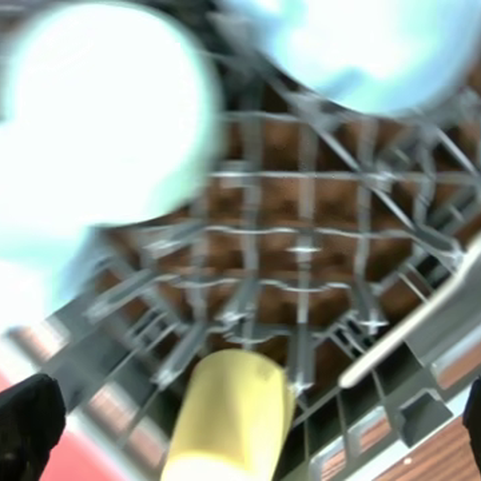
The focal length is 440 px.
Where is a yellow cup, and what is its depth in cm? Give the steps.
Position in the image: (234, 420)
Edges: (182, 408), (284, 438)
Apparent size = √((284 - 182)² + (438 - 408)²) = 106 px
Physical size ≈ 6.4 cm
Depth = focal length · physical size / apparent size = 440 · 6.4 / 106 = 26.6 cm
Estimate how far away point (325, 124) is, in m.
0.280
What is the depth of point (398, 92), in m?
0.204
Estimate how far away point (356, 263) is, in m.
0.299
